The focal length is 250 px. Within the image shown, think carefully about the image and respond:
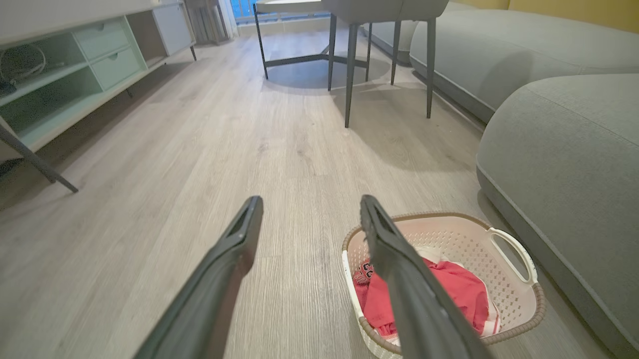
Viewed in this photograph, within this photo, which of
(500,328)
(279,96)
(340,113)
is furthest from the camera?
(279,96)

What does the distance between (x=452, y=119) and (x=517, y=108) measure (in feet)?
1.927

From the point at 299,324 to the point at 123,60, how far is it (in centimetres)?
168.8

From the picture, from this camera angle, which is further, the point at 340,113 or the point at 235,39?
the point at 235,39

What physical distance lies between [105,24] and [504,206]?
193.0 centimetres

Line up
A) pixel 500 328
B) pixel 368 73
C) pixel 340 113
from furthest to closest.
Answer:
1. pixel 368 73
2. pixel 340 113
3. pixel 500 328

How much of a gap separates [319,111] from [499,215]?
2.943ft

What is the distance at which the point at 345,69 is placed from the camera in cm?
172.9

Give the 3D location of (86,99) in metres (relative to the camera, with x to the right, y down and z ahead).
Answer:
(-1.164, -0.353, 1.176)

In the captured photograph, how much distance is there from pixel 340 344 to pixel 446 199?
1.648 feet

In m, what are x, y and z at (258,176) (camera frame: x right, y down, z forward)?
(-0.218, 0.026, 0.891)

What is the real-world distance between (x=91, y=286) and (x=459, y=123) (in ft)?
4.564

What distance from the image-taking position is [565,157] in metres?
0.418

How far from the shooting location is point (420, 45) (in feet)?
4.783

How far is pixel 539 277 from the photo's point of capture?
1.674 feet

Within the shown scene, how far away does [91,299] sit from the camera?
1.870ft

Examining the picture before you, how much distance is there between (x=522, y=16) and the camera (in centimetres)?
107.5

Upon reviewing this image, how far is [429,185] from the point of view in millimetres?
776

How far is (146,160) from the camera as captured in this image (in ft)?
3.440

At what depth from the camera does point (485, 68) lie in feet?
3.050

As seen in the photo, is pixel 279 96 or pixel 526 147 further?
pixel 279 96

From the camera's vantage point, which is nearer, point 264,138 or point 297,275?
point 297,275

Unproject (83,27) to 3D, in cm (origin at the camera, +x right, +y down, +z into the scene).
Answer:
(-112.8, -68.3, 110.3)
